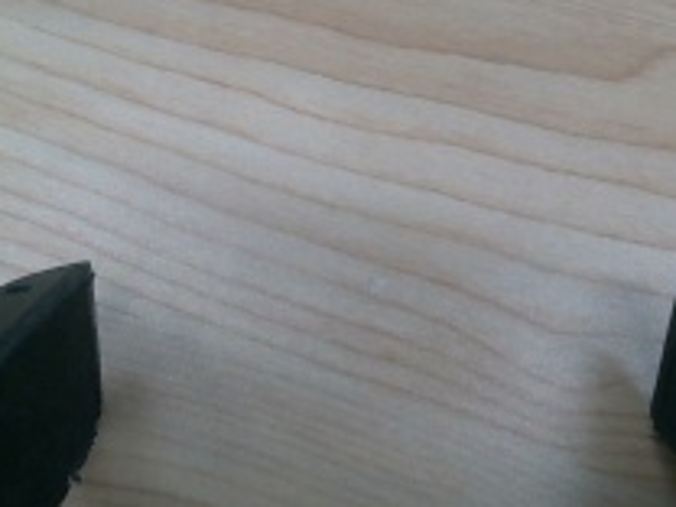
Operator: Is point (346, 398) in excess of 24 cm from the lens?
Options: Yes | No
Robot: No
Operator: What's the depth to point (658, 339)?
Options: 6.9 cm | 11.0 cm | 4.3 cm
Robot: 11.0 cm
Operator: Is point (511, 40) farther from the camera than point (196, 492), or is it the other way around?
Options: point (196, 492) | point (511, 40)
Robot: point (511, 40)
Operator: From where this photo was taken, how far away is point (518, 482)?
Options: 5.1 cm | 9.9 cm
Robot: 9.9 cm
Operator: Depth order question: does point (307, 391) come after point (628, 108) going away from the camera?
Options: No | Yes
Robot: No
